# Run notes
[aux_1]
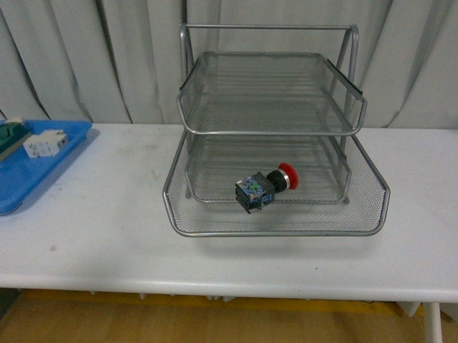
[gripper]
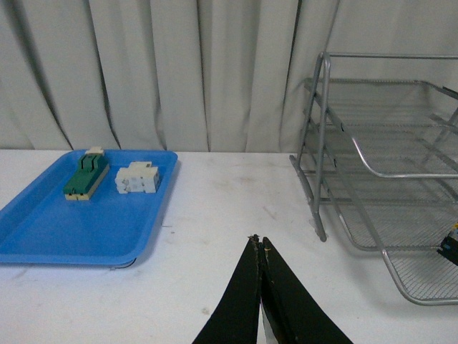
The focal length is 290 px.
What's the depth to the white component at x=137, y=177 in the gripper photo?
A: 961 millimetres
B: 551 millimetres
B

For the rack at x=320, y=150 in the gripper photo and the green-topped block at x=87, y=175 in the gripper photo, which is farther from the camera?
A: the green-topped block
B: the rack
A

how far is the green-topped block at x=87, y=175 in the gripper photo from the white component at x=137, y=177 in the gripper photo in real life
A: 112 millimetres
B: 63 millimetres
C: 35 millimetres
A

